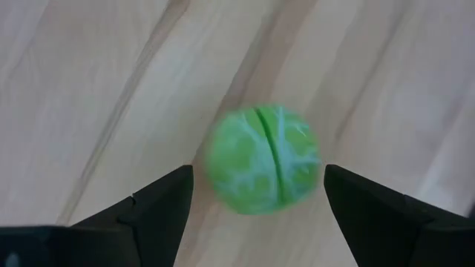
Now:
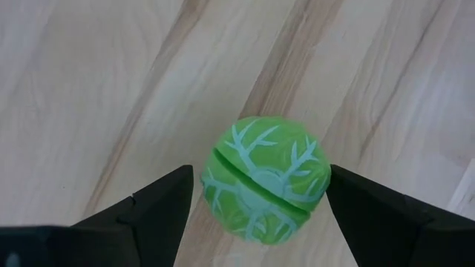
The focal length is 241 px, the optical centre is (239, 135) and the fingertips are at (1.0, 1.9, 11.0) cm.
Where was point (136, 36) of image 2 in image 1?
[127, 24]
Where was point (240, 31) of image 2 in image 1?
[223, 24]
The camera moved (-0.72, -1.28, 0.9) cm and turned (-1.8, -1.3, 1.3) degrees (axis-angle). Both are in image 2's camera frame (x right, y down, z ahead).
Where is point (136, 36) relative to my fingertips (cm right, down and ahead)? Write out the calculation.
Match in image 1: (127, 24)
Lens distortion: small
With the camera's turn undone = (127, 24) rotated by (1.8, 1.3, -1.3) degrees = (129, 18)
Parallax in y = 18 - 36 = -18 px
Pixels from centre = 18 - 135 = -117 px
Depth = (focal length * move down - pixels from centre * move ahead) / parallax = (241 * (-1.28) - (-117) * 0.9) / (-18) = (-308.48 - (-105.3)) / (-18) = -203.18 / (-18) = 11.3 cm
Right of the camera = (x - centre x) * depth / focal length = (136 - 239) * 11.3 / 241 = -4.8 cm
Down from the camera = (y - centre y) * depth / focal length = (36 - 135) * 11.3 / 241 = -4.6 cm
Offset = (right, down, depth) - fingertips = (-4.8, -4.6, 11.3) - (1.0, 1.9, 11.0) = (-5.8, -6.5, 0.3) cm
Would closing now pinch that exact spot? no
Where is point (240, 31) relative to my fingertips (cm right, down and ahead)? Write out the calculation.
Match in image 1: (223, 24)
Lens distortion: small
With the camera's turn undone = (223, 24) rotated by (1.8, 1.3, -1.3) degrees = (226, 15)
Parallax in y = 15 - 31 = -16 px
Pixels from centre = 15 - 135 = -120 px
Depth = (focal length * move down - pixels from centre * move ahead) / parallax = (241 * (-1.28) - (-120) * 0.9) / (-16) = (-308.48 - (-108)) / (-16) = -200.48 / (-16) = 12.5 cm
Right of the camera = (x - centre x) * depth / focal length = (240 - 239) * 12.5 / 241 = 0.1 cm
Down from the camera = (y - centre y) * depth / focal length = (31 - 135) * 12.5 / 241 = -5.4 cm
Offset = (right, down, depth) - fingertips = (0.1, -5.4, 12.5) - (1.0, 1.9, 11.0) = (-0.9, -7.3, 1.5) cm
Would closing now pinch that exact spot? no
